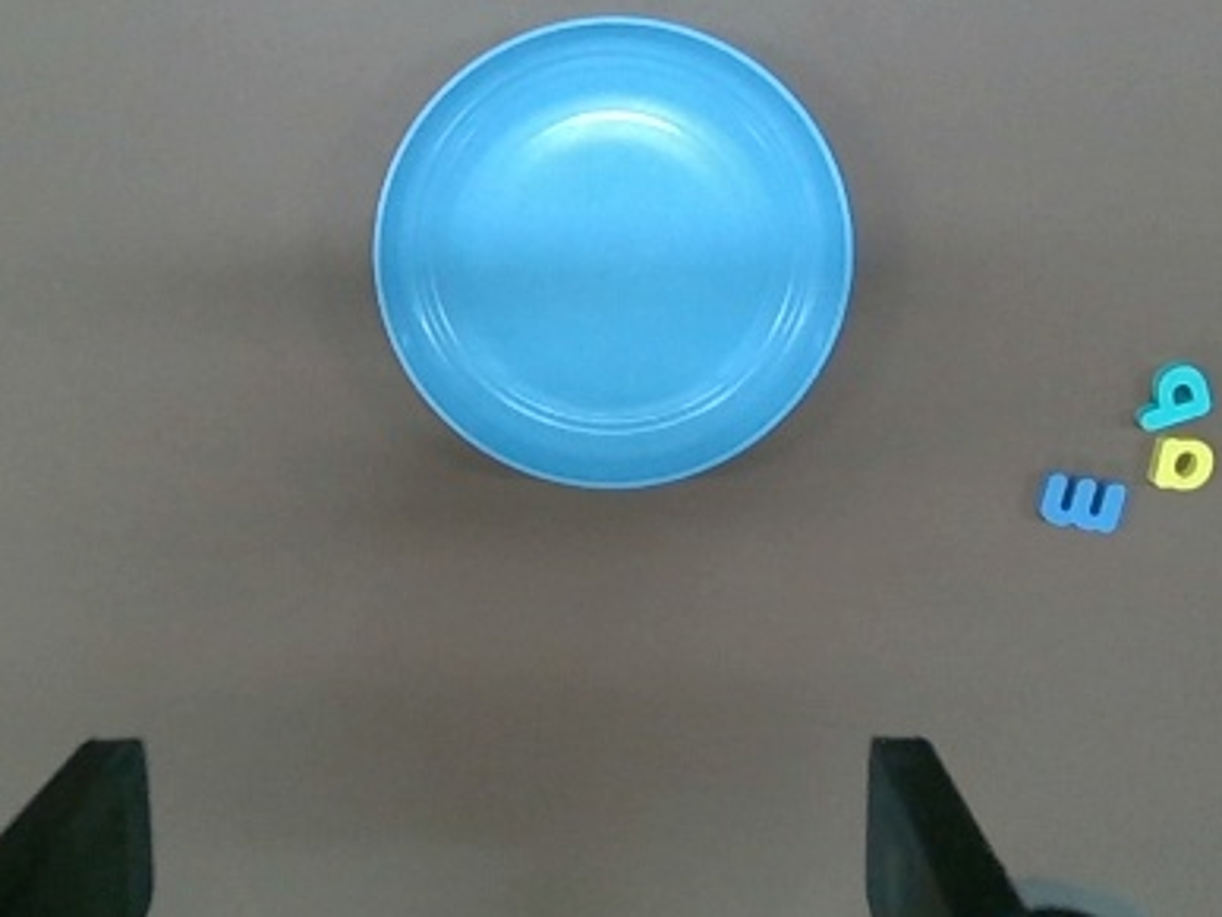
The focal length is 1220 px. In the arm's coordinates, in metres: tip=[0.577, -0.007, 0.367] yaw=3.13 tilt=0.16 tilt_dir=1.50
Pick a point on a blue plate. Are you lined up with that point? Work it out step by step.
Blue plate: at (615, 250)
Where the gripper would land: (571, 242)
Offset right in the image ≈ 0.019 m
Offset up in the image ≈ -0.004 m
Image right, in the arm's axes = (cos(yaw), sin(yaw)) = (cos(3.13), sin(3.13)) = (-1.000, 0.012)
Image up, in the arm's axes = (-sin(yaw), cos(yaw)) = (-0.012, -1.000)
Move = offset right × image right + offset up × image up = 0.019 × (-1.000, 0.012) + (-0.004) × (-0.012, -1.000) = (-0.019, 0.004) m
New position = tip + move = (0.577, -0.007) + (-0.019, 0.004) = (0.558, -0.003) m
Length of the move = √((-0.019)² + 0.004²) = 0.019 m
Lined up (within 0.02 m)? 0.019 < 0.02, so yes
